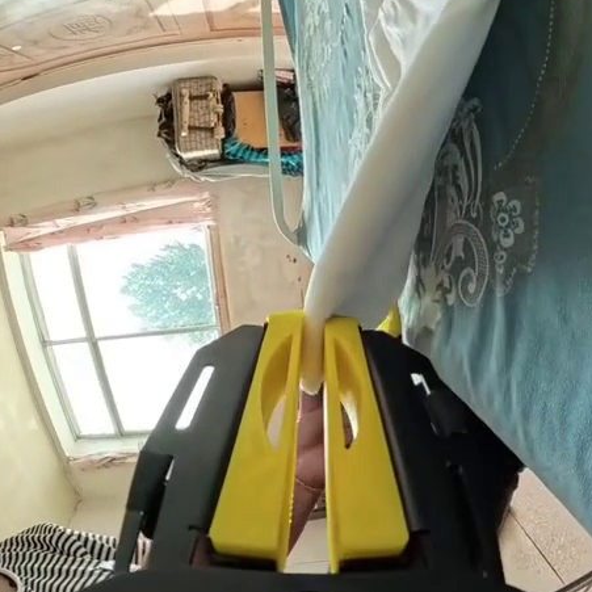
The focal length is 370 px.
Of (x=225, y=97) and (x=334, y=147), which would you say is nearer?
(x=334, y=147)

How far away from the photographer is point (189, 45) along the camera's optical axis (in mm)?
2141

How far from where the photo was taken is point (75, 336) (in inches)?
165.83

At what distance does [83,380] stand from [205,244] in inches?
102.02

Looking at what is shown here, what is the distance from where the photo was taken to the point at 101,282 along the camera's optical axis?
4018 millimetres

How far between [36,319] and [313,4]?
477.3 centimetres

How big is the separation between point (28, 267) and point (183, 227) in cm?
213.4

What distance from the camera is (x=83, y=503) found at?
169.54 inches

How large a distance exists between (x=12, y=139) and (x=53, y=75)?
1.437 m

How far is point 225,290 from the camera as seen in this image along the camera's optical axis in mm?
3999

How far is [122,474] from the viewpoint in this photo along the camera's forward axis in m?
4.381

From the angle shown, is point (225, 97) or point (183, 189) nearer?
point (225, 97)

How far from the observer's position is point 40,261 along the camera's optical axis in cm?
382.4

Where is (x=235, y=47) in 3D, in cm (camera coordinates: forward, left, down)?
(220.0, 42.2, -170.3)

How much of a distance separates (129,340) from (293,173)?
284.9 cm

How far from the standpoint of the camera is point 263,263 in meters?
3.936

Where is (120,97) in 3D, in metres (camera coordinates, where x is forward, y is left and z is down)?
(2.671, 1.481, -1.683)

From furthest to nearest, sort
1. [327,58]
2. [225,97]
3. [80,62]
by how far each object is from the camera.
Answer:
1. [225,97]
2. [80,62]
3. [327,58]

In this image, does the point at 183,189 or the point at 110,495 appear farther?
the point at 110,495

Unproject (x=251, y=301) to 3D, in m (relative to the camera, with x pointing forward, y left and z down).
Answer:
(4.072, 0.500, 0.053)

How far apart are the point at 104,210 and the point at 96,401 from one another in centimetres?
269.0

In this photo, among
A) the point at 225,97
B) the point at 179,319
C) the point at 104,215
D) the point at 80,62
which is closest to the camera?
the point at 80,62

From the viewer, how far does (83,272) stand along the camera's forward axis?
3.951 meters
